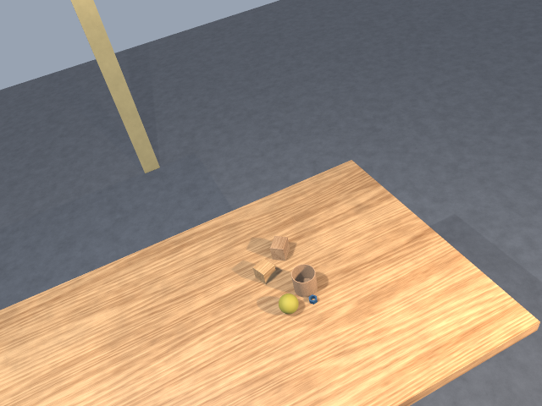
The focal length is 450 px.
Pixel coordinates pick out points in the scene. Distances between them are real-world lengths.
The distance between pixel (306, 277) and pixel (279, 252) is 0.085 meters.
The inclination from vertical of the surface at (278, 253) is 1°.
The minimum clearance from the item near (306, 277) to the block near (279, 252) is 0.065 meters.
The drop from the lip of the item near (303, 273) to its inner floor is 0.043 meters.
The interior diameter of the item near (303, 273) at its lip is 0.046 meters.
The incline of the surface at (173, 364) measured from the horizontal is 0°.
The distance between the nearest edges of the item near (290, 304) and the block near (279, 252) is 0.110 meters.
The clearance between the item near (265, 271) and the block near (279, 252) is 0.027 meters.
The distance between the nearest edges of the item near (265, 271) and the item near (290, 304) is 0.065 meters.
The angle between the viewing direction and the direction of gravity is 50°.
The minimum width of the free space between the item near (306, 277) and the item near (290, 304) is 0.017 meters.
